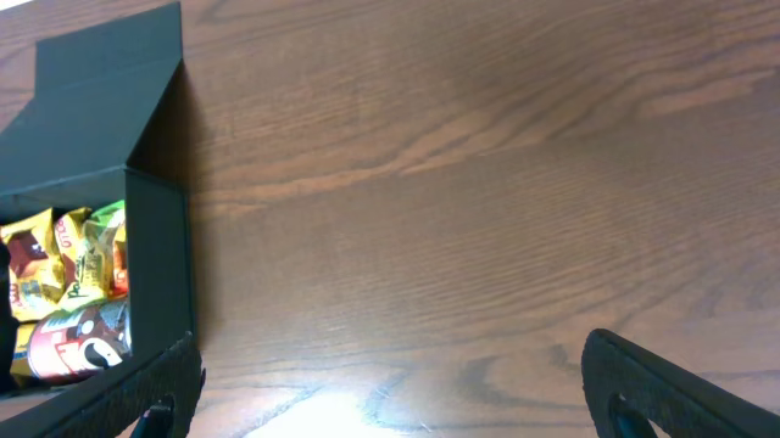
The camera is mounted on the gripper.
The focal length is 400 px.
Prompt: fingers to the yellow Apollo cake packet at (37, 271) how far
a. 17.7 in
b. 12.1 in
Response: a

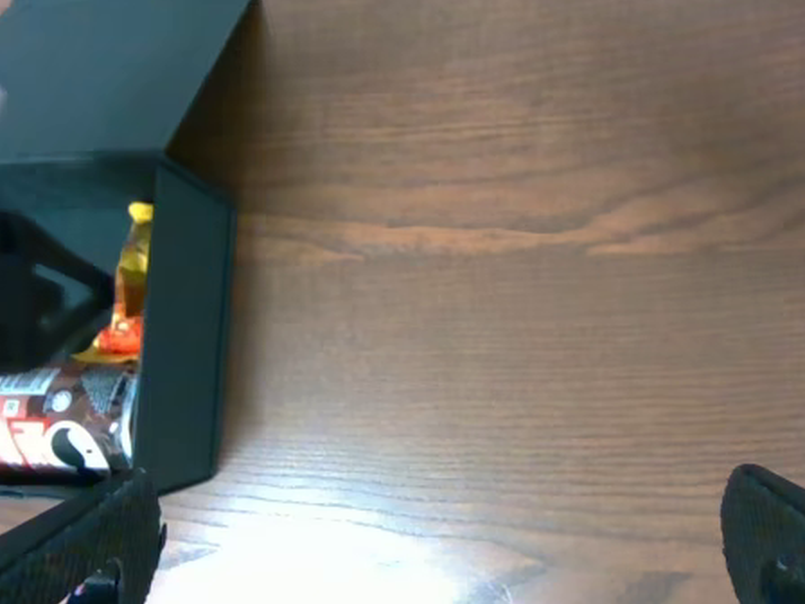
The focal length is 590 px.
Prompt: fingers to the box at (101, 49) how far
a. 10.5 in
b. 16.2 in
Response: b

